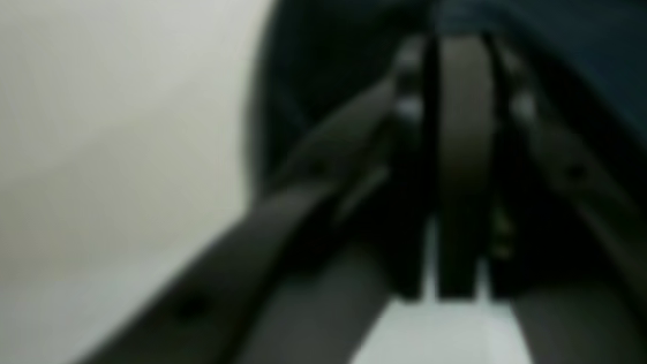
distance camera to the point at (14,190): 18.1cm
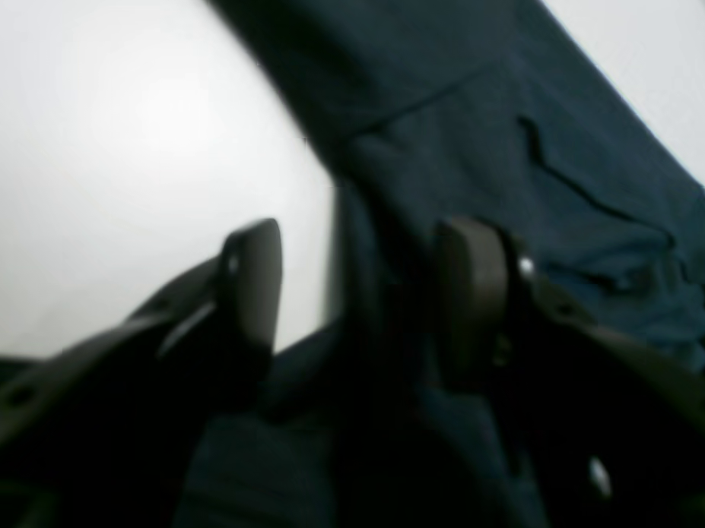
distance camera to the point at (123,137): 10.4cm
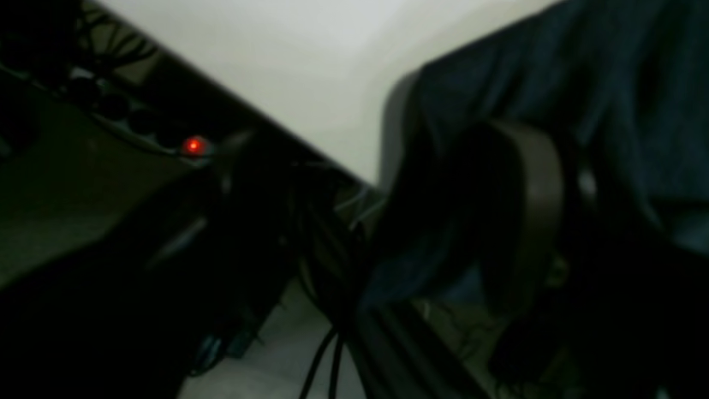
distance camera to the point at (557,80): 9.8cm
